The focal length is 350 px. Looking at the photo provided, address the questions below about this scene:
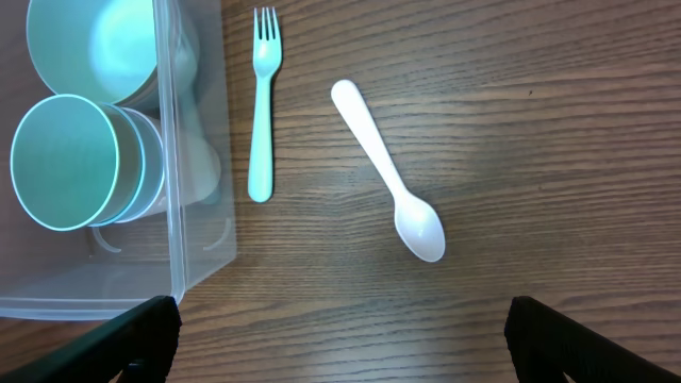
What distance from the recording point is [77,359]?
6.1 centimetres

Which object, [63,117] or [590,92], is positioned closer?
[63,117]

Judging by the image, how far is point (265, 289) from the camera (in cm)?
30.5

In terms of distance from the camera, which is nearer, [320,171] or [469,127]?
[469,127]

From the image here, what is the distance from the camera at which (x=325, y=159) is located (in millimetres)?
289

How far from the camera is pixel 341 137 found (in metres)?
0.286

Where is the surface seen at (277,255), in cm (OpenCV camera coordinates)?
(-5.2, 5.7, 30.1)

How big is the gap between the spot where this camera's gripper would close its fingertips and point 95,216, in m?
0.164

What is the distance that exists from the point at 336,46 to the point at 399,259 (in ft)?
0.596

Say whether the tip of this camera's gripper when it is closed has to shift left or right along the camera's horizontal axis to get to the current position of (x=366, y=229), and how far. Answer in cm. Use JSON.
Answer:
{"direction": "right", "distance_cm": 2.4}

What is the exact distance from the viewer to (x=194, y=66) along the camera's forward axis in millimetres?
293

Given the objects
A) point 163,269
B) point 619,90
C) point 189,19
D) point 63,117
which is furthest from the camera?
point 163,269

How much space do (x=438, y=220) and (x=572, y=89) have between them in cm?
13.6

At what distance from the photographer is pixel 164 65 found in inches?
8.24

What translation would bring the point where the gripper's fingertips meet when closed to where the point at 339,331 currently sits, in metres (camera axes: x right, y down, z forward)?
(0.002, 0.085, 0.198)

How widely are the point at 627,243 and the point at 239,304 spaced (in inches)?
12.25

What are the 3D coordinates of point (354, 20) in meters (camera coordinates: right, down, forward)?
(0.014, -0.138, 0.280)

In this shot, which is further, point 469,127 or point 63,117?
point 469,127

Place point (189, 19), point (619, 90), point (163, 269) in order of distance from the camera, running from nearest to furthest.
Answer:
point (619, 90), point (189, 19), point (163, 269)

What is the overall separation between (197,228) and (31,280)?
242mm

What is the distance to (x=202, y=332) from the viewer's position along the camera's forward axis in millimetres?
319

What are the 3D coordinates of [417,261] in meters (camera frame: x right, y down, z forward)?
(0.065, 0.057, 0.278)

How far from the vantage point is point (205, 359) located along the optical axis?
0.320 m

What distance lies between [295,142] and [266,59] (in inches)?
2.88

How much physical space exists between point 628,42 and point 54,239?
1.735 ft

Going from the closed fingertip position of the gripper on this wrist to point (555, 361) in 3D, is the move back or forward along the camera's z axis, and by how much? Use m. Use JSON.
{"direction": "back", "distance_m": 0.020}

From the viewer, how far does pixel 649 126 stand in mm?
242
